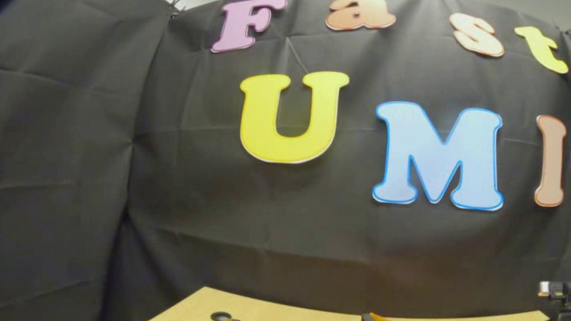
Out of the point at <332, 124> and the point at <441, 170>, which is closer in? Reply in plain English. It looks like the point at <441, 170> is nearer.
Which is the far one, the point at <204, 55> or the point at <444, 35>? Reply in plain English. The point at <204, 55>, I'd say.
How far is the point at <247, 158> from me, looking through this camera? Reply in plain English. I'd estimate 32.4 inches.
Am I right that the point at <195, 281> is closer to the camera than the point at <468, 310>, or not? Answer yes or no. No
What's the 3D distance the point at <332, 124> to the point at <468, 310>? Reply in plain English. 31.0 inches
